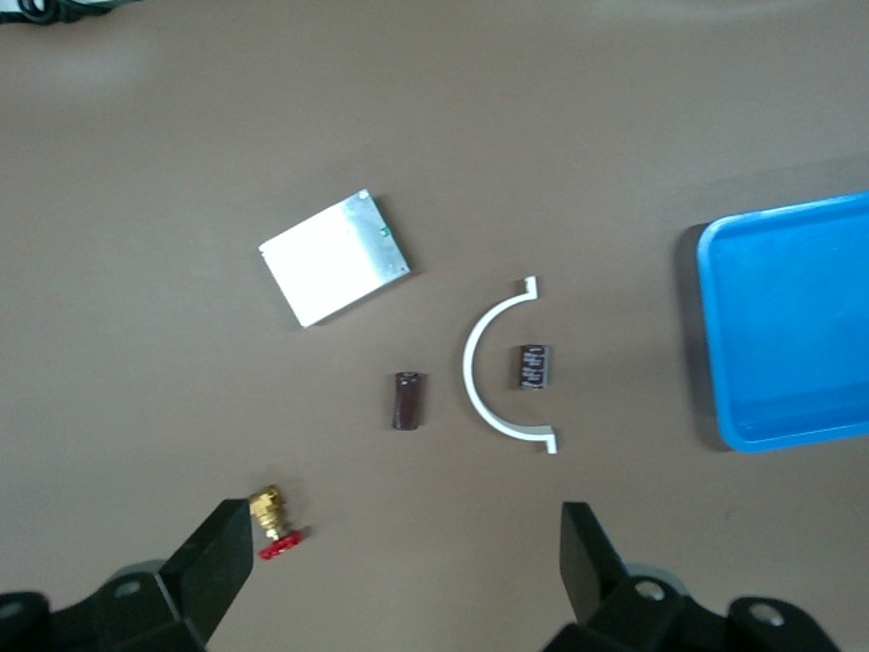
### To grab the white curved strip, do I steer left or right?
Right

### how far is the metal plate at (336, 257) off the gripper centerline, left or right?
Left by 3.9 inches

